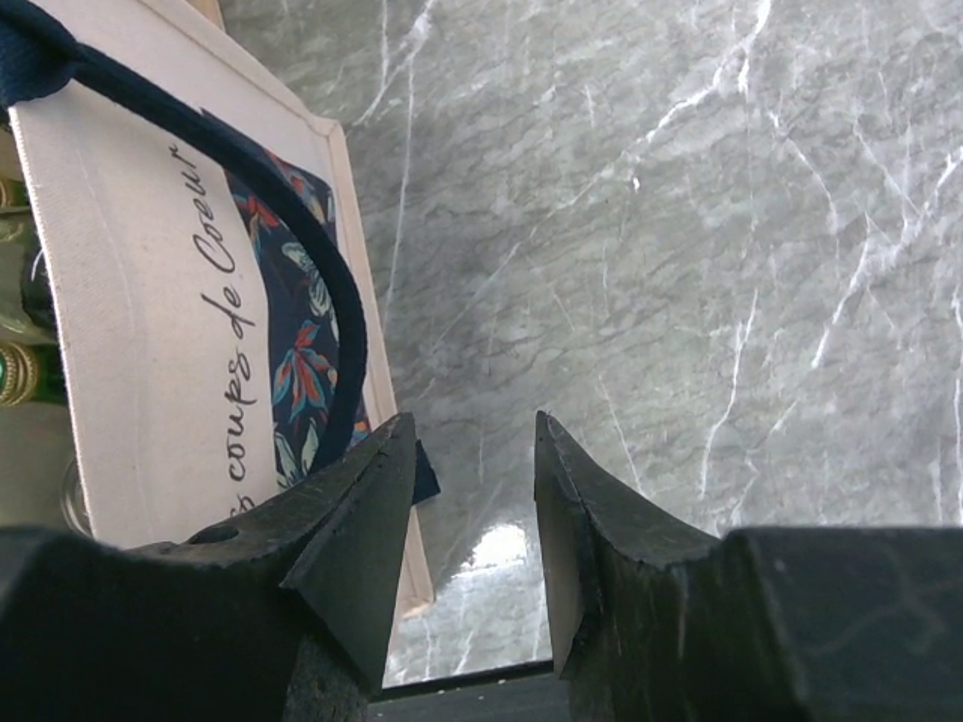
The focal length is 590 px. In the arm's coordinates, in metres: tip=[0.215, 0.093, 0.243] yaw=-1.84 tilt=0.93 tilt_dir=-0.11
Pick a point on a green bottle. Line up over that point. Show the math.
Green bottle: pixel (32, 369)
Spot straight below the gripper: (564, 398)
Gap right in the image ≈ -0.207 m
Gap up in the image ≈ 0.017 m
Image right, in the arm's axes = (cos(yaw), sin(yaw)) = (cos(-1.84), sin(-1.84)) = (-0.266, -0.964)
Image up, in the arm's axes = (-sin(yaw), cos(yaw)) = (0.964, -0.266)
Move = gap right × image right + gap up × image up = -0.207 × (-0.266, -0.964) + 0.017 × (0.964, -0.266) = (0.071, 0.195) m
Target = tip + move = (0.215, 0.093) + (0.071, 0.195) = (0.286, 0.288) m
Length of the move = √(0.071² + 0.195²) = 0.208 m
Lined up to begin with (within 0.02 m)? 0.208 ≥ 0.02, so no
